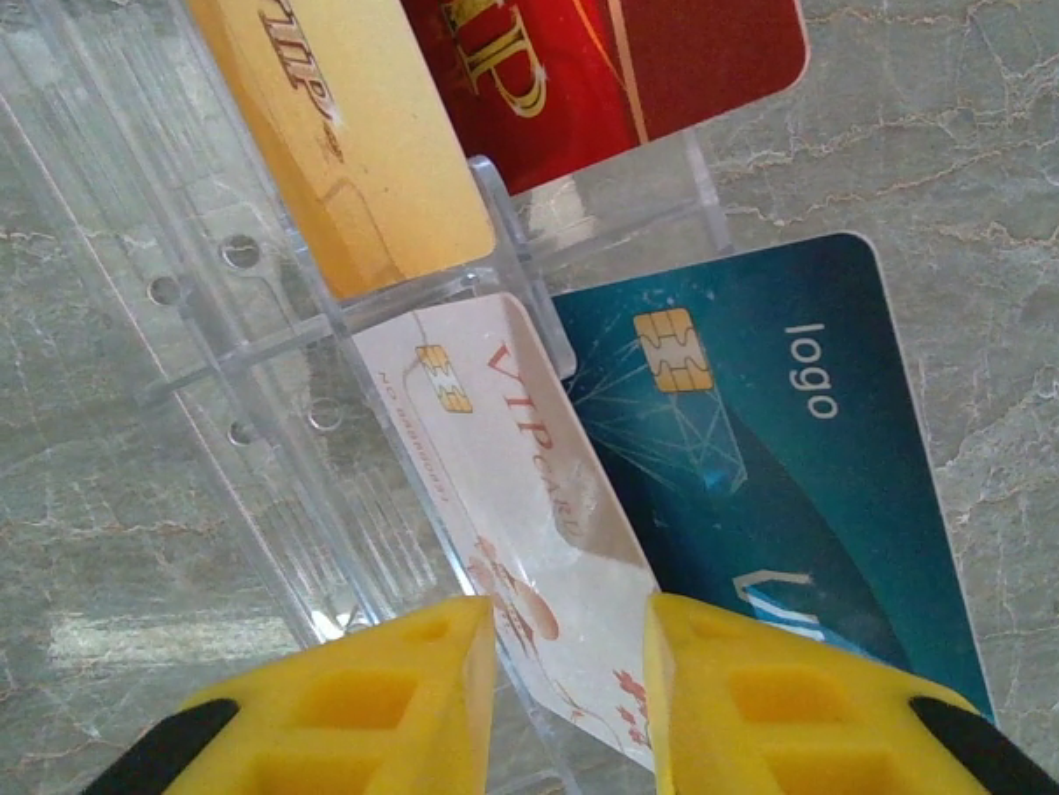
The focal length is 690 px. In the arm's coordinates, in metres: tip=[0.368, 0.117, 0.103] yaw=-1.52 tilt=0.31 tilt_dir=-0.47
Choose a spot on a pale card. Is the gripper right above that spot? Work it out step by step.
Pale card: at (497, 463)
Going straight down, the gripper lands at: (555, 579)
Gap right in the image ~ -0.009 m
Gap up in the image ~ 0.018 m
Image right, in the arm's axes = (cos(yaw), sin(yaw)) = (cos(-1.52), sin(-1.52)) = (0.051, -0.999)
Image up, in the arm's axes = (-sin(yaw), cos(yaw)) = (0.999, 0.051)
Move = gap right * image right + gap up * image up = -0.009 * (0.051, -0.999) + 0.018 * (0.999, 0.051) = (0.018, 0.010) m
Target = tip + move = (0.368, 0.117) + (0.018, 0.010) = (0.386, 0.127) m
Length of the move = sqrt(0.018**2 + 0.010**2) = 0.021 m
Lined up (within 0.02 m)? 0.021 >= 0.02, so no
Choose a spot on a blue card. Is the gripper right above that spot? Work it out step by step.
Blue card: at (771, 463)
Going straight down, the gripper lands at: (555, 579)
Gap right in the image ~ 0.023 m
Gap up in the image ~ 0.025 m
Image right, in the arm's axes = (cos(yaw), sin(yaw)) = (cos(-1.52), sin(-1.52)) = (0.051, -0.999)
Image up, in the arm's axes = (-sin(yaw), cos(yaw)) = (0.999, 0.051)
Move = gap right * image right + gap up * image up = 0.023 * (0.051, -0.999) + 0.025 * (0.999, 0.051) = (0.026, -0.022) m
Target = tip + move = (0.368, 0.117) + (0.026, -0.022) = (0.394, 0.095) m
Length of the move = sqrt(0.026**2 + (-0.022)**2) = 0.034 m
Lined up (within 0.02 m)? 0.034 >= 0.02, so no
